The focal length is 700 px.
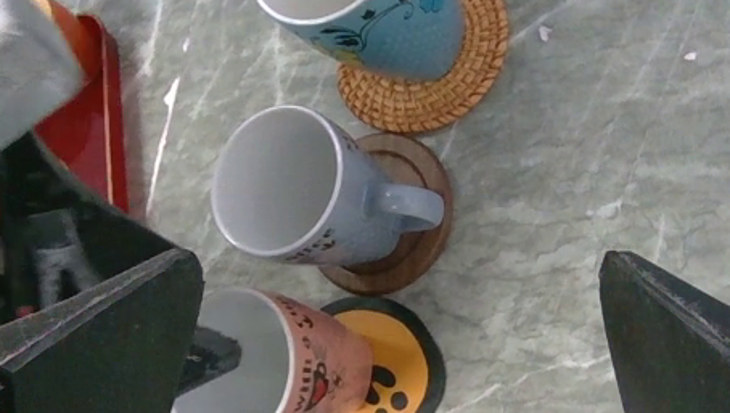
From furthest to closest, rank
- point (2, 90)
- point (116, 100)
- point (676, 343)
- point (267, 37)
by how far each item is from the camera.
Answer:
point (116, 100)
point (267, 37)
point (2, 90)
point (676, 343)

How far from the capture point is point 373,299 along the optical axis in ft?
1.24

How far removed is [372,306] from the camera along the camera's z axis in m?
0.38

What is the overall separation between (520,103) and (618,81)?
5.2 cm

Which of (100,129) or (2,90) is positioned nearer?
(2,90)

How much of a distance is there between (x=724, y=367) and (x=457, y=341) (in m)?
0.27

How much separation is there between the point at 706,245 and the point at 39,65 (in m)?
0.27

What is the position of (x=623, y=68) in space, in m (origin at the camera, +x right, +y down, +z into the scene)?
(0.131, -0.070, 0.340)

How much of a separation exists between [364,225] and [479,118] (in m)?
0.10

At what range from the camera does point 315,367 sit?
299mm

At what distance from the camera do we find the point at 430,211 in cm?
30.0

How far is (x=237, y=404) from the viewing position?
1.072 feet

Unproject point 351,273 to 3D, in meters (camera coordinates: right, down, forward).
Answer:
(-0.006, 0.036, 0.382)

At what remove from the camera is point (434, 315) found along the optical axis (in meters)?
0.36

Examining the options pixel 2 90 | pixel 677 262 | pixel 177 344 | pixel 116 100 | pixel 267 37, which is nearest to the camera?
pixel 177 344

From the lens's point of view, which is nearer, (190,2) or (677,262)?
(677,262)

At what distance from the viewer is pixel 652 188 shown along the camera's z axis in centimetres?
31.9

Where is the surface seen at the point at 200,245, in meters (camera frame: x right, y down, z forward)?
(-0.102, 0.024, 0.448)

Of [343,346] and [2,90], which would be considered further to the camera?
[343,346]

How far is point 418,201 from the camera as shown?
0.30 meters

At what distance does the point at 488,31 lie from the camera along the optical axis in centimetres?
37.4

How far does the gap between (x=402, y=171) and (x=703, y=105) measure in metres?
0.16

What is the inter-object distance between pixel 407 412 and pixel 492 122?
0.510 feet
